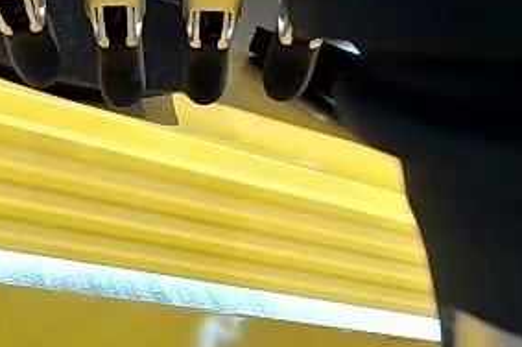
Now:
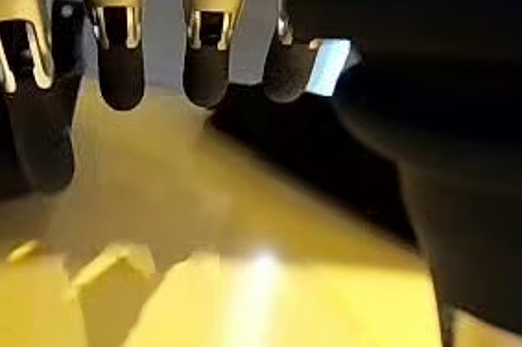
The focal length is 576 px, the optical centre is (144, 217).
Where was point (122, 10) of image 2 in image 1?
on the gripper
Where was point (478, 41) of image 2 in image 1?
on the gripper
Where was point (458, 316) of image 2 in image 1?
on the gripper
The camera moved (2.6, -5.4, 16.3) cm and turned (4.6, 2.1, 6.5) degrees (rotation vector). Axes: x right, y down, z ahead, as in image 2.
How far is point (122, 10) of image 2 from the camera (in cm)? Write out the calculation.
Match in image 1: it moves with the camera, so can't triangulate
Estimated depth ≈ 15.6 cm
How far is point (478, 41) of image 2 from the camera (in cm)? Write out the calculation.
Match in image 1: it moves with the camera, so can't triangulate
Estimated depth ≈ 4.9 cm
